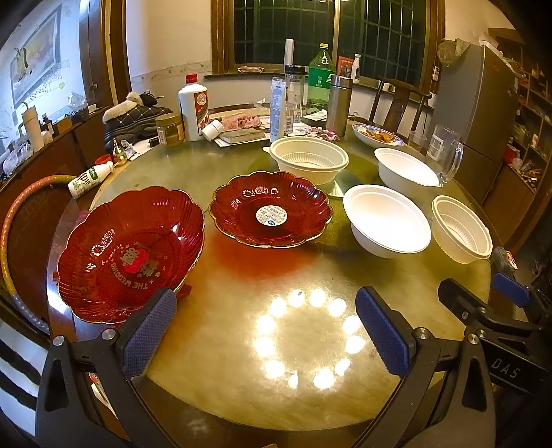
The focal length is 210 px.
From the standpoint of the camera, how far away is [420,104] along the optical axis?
90.6 cm

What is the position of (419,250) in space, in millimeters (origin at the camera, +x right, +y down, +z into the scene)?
(180, 28, 200)

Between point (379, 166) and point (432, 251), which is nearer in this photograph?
point (432, 251)

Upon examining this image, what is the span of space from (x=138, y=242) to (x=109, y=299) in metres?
0.090

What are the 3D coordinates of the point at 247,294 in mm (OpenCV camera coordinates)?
(-22, 83, 248)

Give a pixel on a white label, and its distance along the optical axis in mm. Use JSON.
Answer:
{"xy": [270, 214], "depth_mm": 301}

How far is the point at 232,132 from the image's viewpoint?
519 millimetres

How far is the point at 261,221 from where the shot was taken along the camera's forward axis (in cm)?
29.1

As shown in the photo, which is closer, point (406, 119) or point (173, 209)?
point (173, 209)

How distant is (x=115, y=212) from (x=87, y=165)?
122.9 cm

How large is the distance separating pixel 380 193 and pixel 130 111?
72.1 centimetres

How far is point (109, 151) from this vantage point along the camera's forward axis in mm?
491

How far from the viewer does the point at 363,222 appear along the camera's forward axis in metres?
0.281

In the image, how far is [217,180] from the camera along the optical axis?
0.416 meters

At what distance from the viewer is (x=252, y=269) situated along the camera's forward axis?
274mm

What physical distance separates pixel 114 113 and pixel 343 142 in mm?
711

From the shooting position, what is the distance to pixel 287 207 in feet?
1.021

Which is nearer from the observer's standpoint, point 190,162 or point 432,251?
point 432,251
